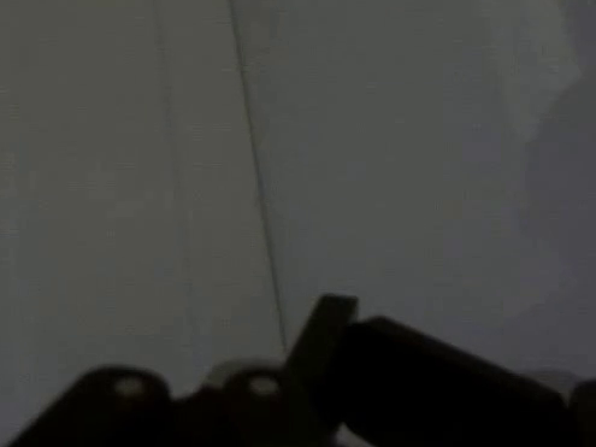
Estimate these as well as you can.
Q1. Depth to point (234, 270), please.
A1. 31.8 centimeters.

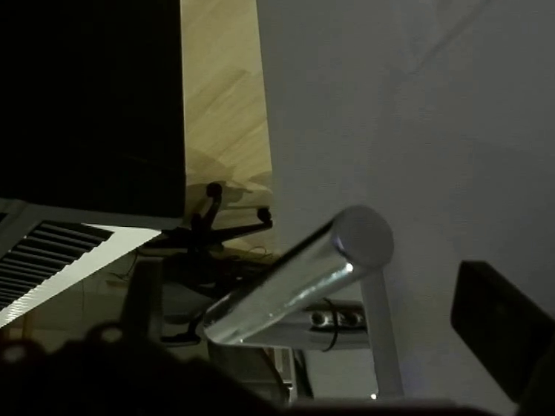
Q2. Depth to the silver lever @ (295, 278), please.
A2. 16.8 centimeters.

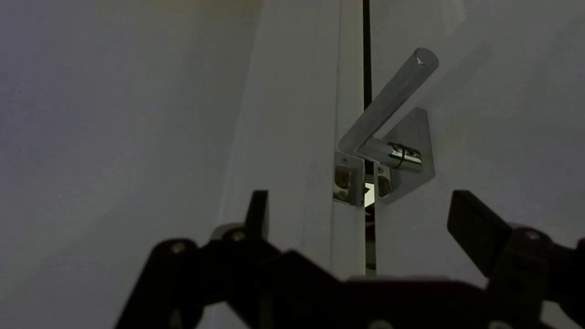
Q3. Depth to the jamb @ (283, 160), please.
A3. 32.9 centimeters.

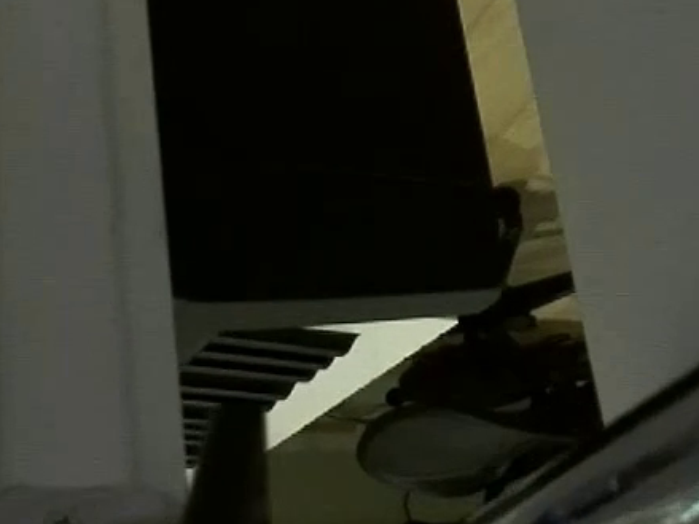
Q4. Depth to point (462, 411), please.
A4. 256.9 centimeters.

